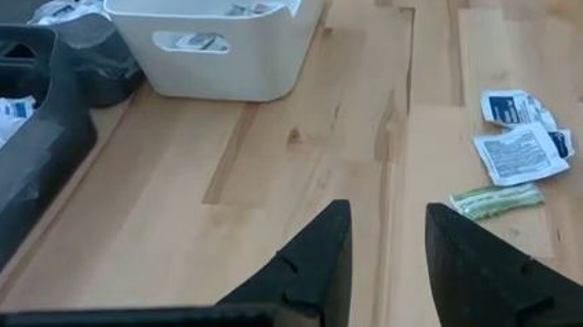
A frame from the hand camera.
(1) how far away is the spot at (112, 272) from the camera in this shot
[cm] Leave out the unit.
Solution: 28.6
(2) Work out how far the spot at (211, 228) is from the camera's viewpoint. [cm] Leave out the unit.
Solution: 29.5
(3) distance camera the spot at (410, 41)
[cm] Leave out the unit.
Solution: 39.8
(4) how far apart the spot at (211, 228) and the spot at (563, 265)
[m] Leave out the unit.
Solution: 0.214
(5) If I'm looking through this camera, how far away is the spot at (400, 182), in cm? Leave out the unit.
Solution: 29.5
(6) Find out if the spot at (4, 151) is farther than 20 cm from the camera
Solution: yes
